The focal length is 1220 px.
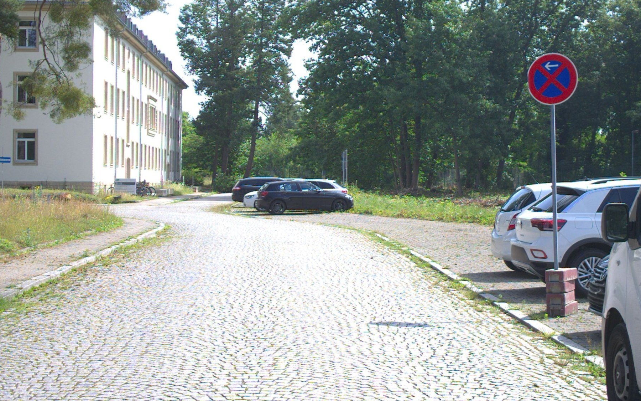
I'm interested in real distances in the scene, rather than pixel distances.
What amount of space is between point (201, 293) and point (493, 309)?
3754 mm

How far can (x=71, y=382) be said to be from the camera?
30.0 feet

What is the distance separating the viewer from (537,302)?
15974 mm

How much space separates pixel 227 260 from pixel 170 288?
521 centimetres

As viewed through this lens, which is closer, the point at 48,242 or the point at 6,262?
the point at 6,262

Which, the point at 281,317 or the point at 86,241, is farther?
the point at 86,241

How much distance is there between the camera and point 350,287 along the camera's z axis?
1707cm

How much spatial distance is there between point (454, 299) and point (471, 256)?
27.2ft

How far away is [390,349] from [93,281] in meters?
7.73

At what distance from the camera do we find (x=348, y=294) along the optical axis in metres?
16.1

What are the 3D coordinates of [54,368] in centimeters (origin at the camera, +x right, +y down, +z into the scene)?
(-214, 134, 982)

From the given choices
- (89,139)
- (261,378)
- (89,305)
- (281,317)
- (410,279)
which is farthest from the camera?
(89,139)

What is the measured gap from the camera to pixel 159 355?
413 inches

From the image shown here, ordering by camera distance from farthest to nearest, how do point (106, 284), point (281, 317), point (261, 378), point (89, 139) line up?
1. point (89, 139)
2. point (106, 284)
3. point (281, 317)
4. point (261, 378)

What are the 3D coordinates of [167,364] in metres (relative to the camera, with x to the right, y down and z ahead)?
(-1.26, 1.34, 10.05)

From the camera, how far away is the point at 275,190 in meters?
52.4

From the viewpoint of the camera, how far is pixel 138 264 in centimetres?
2065

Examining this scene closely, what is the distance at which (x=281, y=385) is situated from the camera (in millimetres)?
9056

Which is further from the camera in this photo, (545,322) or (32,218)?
(32,218)

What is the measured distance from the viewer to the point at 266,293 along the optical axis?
15.9 meters

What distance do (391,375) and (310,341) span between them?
1798 mm

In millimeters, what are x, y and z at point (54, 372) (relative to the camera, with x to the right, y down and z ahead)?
(-2089, 1344, 9604)

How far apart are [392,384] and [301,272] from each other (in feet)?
34.0
